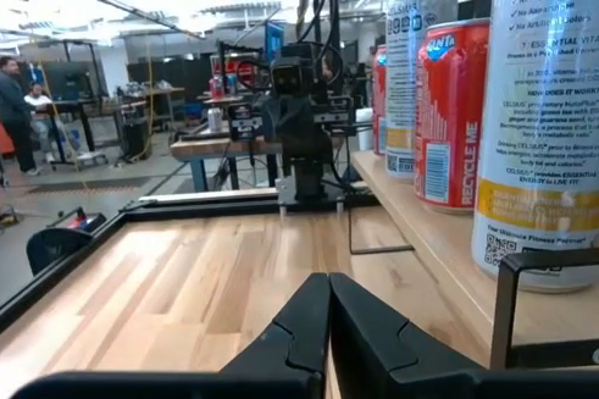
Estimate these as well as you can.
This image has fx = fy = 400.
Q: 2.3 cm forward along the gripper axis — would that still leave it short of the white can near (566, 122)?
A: yes
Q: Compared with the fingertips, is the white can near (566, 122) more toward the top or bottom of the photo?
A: top
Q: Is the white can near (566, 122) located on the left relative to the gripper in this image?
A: no
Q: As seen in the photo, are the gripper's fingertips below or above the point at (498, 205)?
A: below
